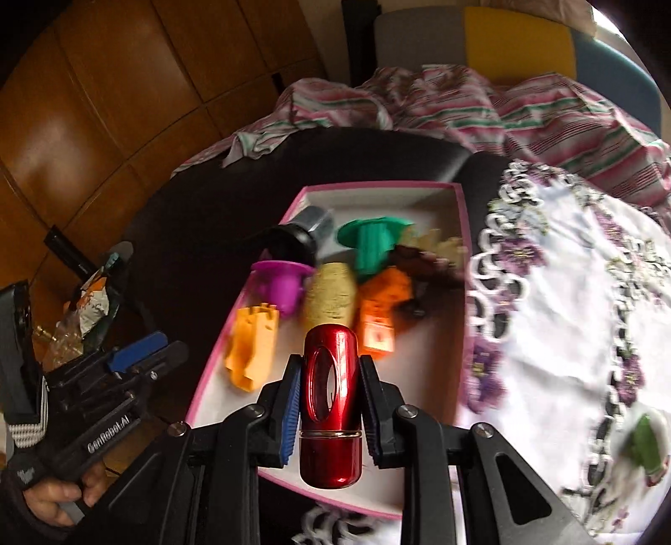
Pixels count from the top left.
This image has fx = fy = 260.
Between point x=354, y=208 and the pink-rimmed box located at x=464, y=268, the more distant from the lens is point x=354, y=208.
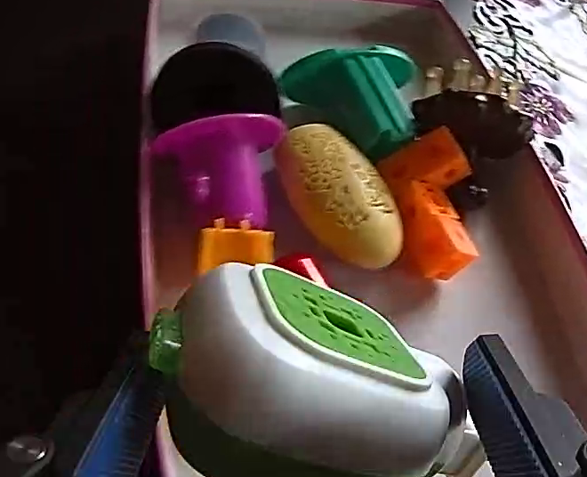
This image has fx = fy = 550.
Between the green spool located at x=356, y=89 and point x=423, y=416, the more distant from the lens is the green spool located at x=356, y=89.
